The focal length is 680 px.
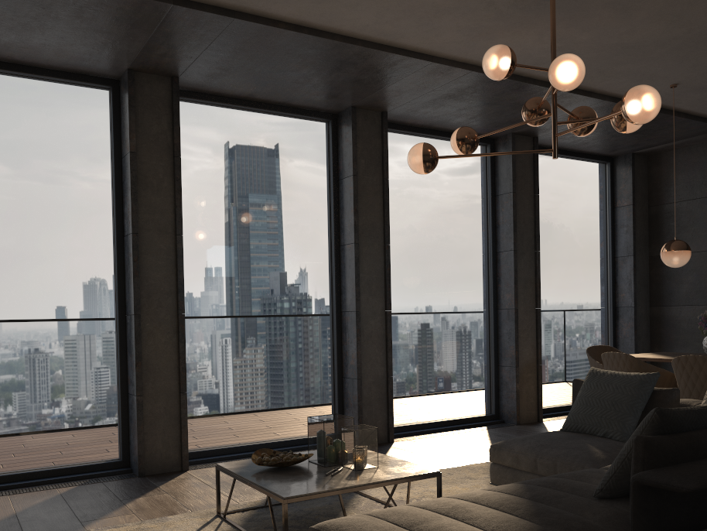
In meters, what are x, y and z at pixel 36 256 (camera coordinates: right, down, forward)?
(-2.30, -0.06, 5.01)

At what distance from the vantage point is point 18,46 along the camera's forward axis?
474 cm

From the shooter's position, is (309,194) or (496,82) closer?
(496,82)

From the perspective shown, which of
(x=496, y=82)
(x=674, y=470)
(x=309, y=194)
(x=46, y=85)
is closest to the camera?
(x=674, y=470)

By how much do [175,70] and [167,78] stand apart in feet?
0.50

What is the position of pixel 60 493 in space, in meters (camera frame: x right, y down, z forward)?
(-1.99, 1.54, 4.53)

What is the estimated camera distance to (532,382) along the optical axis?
7.11 metres

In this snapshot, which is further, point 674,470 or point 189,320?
point 189,320

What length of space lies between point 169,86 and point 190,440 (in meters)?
2.77

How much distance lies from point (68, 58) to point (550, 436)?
4.16 m

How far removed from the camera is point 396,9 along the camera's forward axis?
4.41 metres

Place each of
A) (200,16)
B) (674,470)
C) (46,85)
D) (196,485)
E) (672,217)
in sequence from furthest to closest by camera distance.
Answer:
(672,217) → (46,85) → (196,485) → (200,16) → (674,470)

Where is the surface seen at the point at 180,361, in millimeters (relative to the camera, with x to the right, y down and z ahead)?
(-1320, 730, 5183)

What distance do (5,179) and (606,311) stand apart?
649cm

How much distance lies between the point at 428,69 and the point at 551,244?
322 cm

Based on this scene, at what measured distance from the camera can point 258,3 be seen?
4.29m

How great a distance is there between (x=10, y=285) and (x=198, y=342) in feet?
4.72

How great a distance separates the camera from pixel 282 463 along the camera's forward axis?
3.60 m

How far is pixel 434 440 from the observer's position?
615 centimetres

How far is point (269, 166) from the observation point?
6.03 metres

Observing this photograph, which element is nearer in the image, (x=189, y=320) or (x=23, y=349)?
(x=23, y=349)

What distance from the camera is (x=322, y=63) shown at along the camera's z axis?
515 centimetres

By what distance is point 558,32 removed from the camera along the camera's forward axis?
4.81 meters
